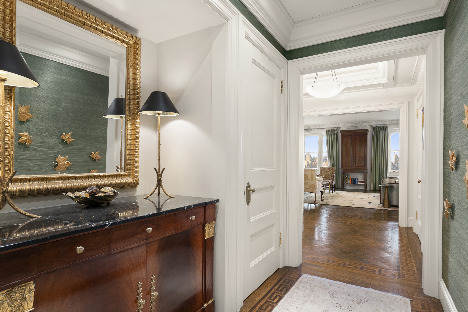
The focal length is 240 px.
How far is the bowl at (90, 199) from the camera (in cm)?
152.5
